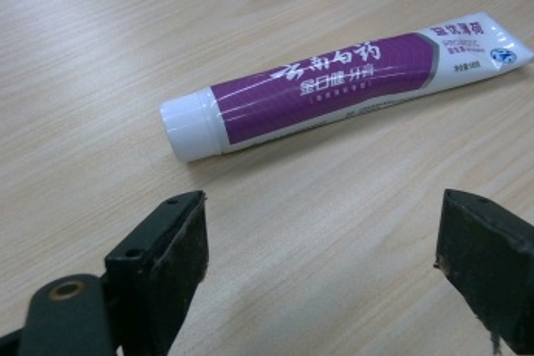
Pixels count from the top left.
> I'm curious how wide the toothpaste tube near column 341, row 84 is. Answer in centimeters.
I'd put it at 3.1 cm.
